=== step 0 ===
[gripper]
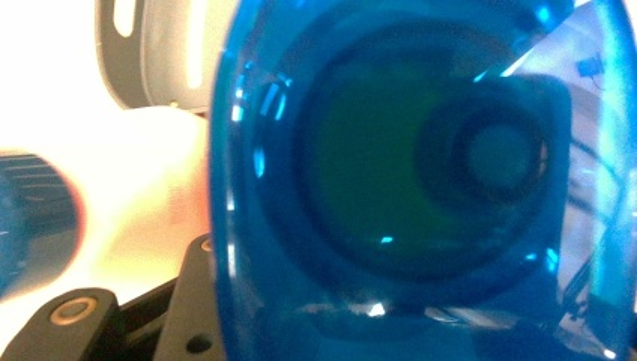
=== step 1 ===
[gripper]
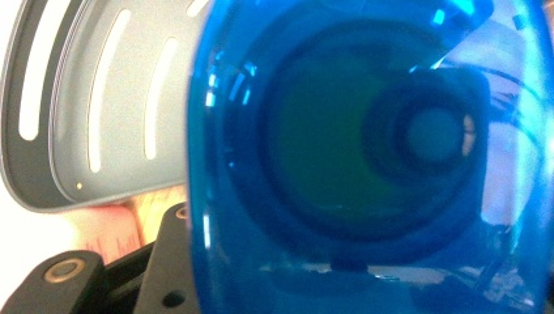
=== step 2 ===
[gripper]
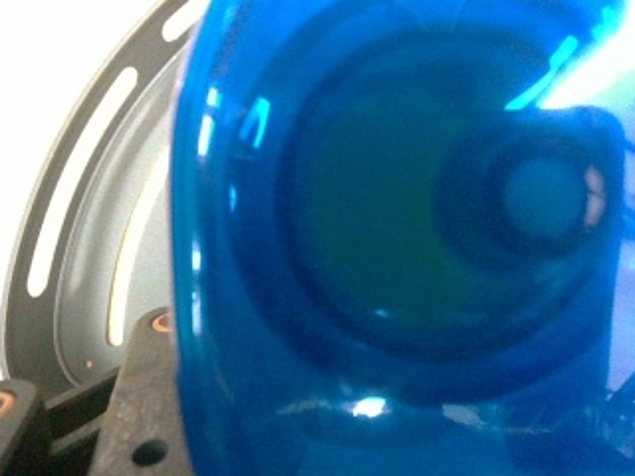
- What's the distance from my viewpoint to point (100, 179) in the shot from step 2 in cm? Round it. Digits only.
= 21
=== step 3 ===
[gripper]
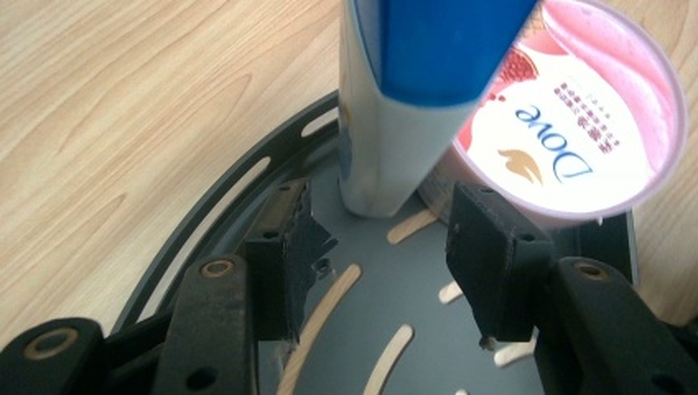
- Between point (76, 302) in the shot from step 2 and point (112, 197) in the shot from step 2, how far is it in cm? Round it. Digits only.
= 6
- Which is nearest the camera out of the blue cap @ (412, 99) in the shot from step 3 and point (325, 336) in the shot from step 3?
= blue cap @ (412, 99) in the shot from step 3
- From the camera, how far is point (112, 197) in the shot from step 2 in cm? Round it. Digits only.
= 21
